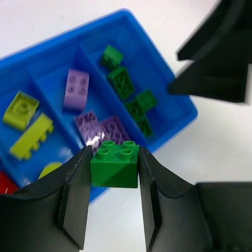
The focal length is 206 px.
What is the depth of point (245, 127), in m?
0.45
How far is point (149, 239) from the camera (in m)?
0.09
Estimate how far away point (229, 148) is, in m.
0.42
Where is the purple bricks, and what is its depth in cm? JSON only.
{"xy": [96, 126], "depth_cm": 31.6}
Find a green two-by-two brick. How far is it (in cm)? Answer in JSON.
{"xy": [114, 170], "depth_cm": 13.4}
